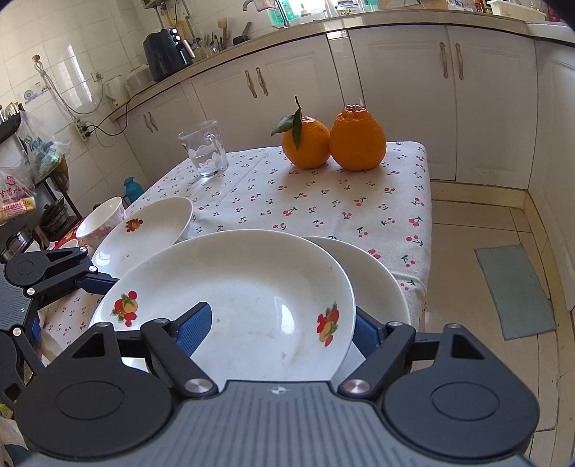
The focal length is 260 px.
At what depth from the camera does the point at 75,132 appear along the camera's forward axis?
1294mm

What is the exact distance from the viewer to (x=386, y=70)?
2.575 ft

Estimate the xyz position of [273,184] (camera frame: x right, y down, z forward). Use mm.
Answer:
(-7, -94, 395)

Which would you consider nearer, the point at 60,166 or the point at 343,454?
the point at 343,454

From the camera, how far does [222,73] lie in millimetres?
1061

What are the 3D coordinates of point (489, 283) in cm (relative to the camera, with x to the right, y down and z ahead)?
(70.3, 12.1, 68.5)

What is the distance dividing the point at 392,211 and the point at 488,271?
758mm

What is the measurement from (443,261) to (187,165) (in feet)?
2.854

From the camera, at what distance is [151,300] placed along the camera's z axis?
0.567 feet

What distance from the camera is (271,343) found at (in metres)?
0.149

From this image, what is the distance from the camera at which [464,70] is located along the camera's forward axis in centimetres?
62.9

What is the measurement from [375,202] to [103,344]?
0.959 feet

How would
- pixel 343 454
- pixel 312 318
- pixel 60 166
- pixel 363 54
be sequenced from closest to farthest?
1. pixel 343 454
2. pixel 312 318
3. pixel 363 54
4. pixel 60 166

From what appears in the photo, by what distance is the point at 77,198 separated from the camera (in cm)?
141.0

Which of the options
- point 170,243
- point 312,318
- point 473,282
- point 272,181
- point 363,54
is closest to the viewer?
point 312,318

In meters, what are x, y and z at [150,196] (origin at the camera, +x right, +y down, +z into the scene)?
(-0.277, -0.108, 0.524)

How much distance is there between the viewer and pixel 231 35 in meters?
1.291

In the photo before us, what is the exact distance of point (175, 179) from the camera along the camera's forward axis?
1.821 feet

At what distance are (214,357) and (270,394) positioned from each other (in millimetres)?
106

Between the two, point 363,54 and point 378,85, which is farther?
point 378,85

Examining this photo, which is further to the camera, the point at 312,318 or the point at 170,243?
the point at 170,243

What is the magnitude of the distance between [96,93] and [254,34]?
1176mm

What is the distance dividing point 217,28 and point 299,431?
1912 mm
